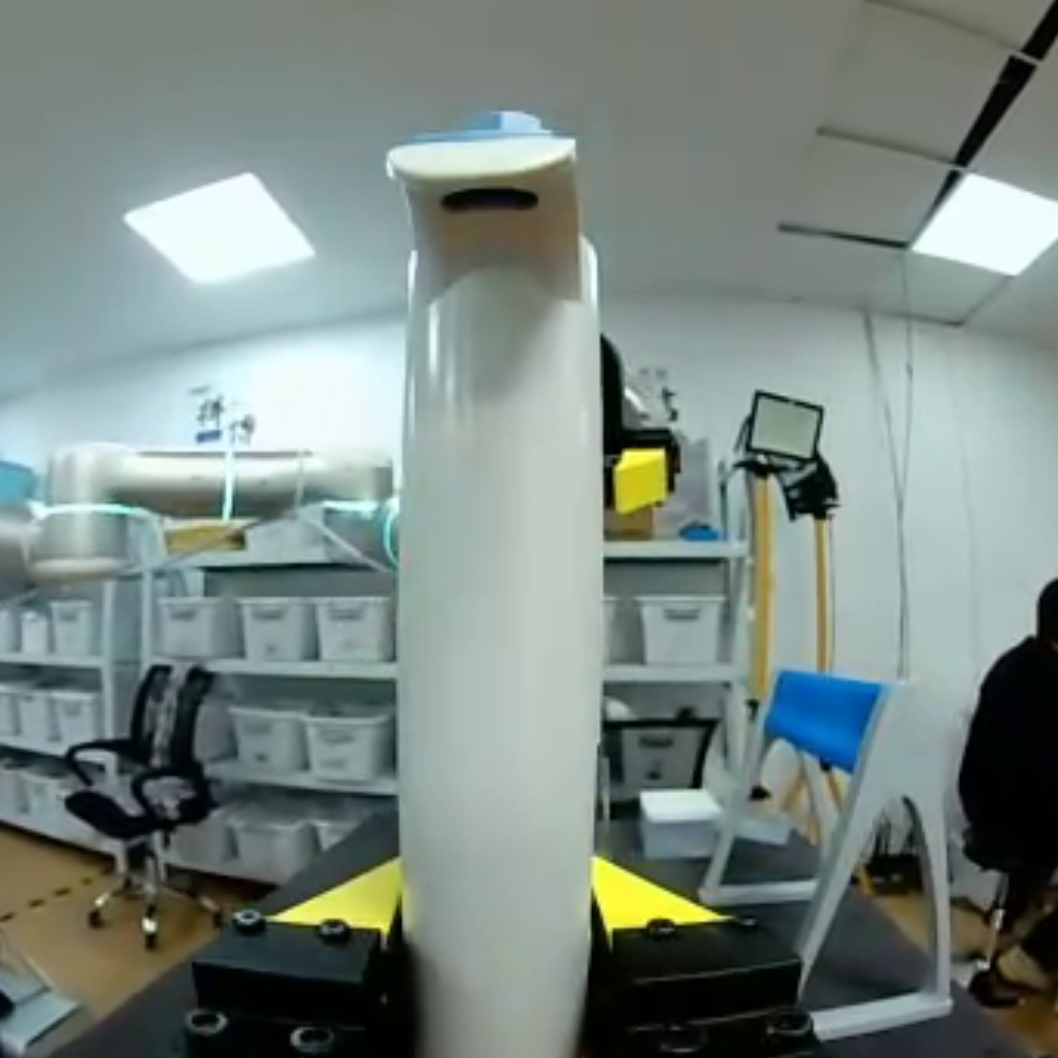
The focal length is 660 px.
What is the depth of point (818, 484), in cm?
207.4
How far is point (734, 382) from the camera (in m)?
2.623
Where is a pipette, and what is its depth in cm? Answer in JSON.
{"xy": [496, 679], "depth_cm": 6.8}
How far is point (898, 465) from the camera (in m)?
2.495
